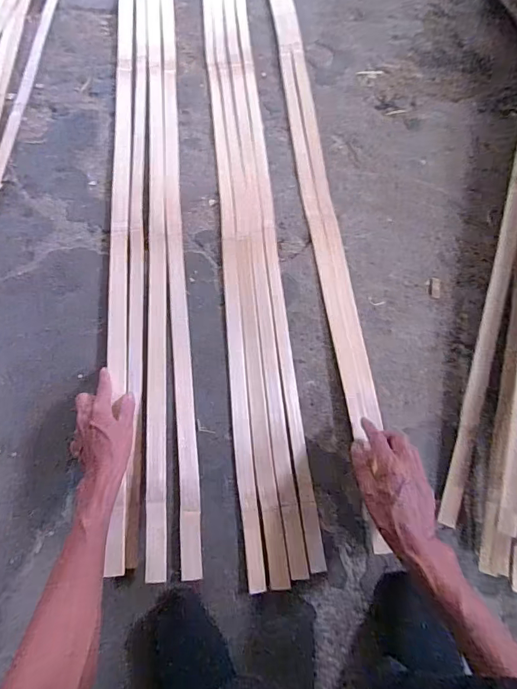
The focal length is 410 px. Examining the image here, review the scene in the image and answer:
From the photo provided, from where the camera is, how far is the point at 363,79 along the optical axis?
2.633 ft

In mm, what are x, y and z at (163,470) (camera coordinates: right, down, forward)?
(-133, 167, 563)

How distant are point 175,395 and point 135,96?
1.981 feet

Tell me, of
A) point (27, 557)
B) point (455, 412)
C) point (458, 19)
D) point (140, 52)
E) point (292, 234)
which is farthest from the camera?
point (458, 19)

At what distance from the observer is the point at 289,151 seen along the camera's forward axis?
73.1 cm

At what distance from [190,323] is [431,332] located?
372 millimetres

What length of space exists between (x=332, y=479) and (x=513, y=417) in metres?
0.244

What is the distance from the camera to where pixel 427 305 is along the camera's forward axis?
0.677 m

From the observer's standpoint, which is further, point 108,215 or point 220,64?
point 220,64

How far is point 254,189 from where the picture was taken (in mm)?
699

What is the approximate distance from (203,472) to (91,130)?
66.8 cm

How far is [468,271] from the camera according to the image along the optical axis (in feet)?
2.284

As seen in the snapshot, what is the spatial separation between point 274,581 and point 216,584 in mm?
73

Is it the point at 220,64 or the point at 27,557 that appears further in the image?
the point at 220,64

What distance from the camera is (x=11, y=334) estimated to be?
603mm

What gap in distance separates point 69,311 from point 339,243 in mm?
463

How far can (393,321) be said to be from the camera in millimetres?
662

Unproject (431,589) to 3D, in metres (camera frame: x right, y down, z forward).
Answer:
(0.167, 0.238, 0.458)

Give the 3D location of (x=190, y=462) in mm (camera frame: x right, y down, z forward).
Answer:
(-98, 161, 582)

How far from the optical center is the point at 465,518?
0.594m

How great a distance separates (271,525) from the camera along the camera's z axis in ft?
1.873

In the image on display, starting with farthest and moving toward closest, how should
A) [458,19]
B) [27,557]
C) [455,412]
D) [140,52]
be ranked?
[458,19] > [140,52] > [455,412] > [27,557]

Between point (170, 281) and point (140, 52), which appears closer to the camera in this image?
point (170, 281)
